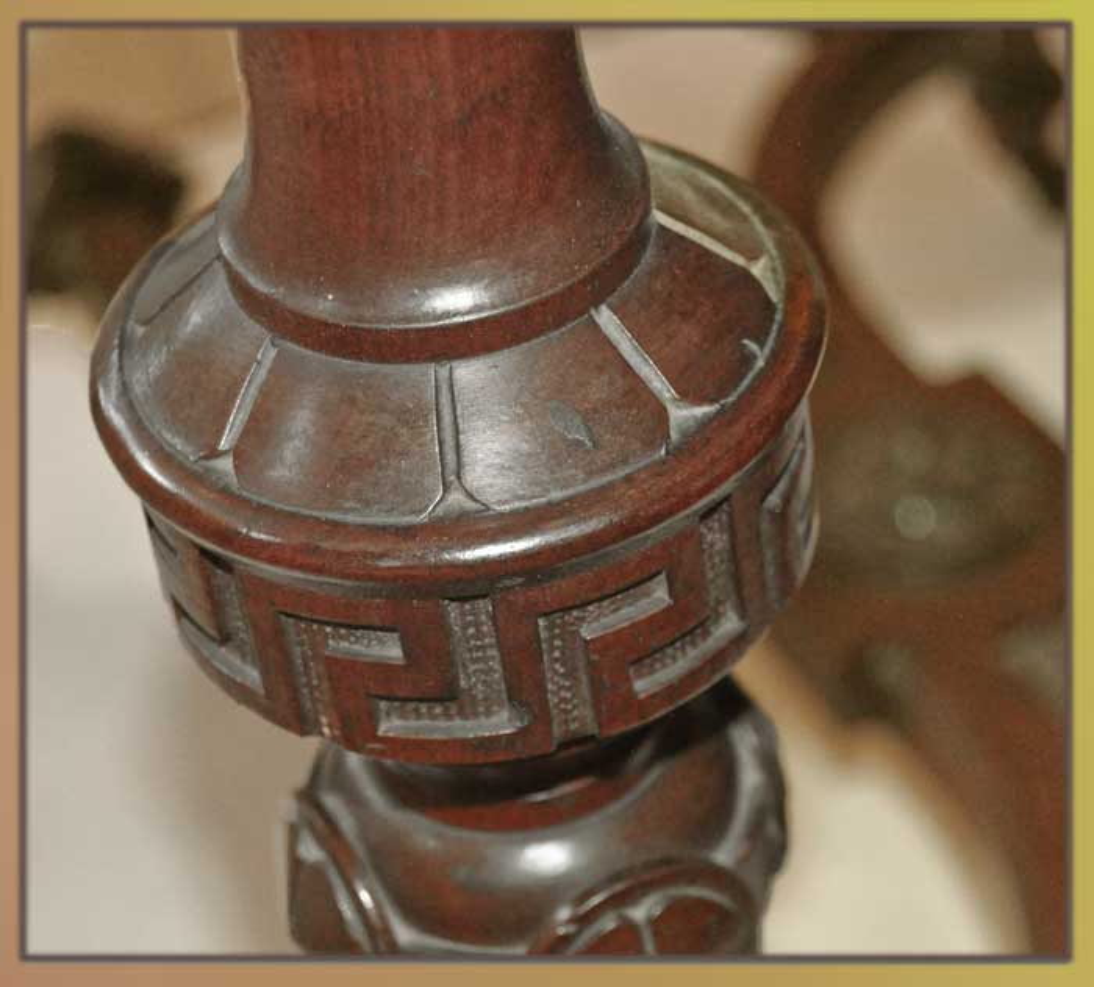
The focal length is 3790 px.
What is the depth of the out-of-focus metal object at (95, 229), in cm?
103.0
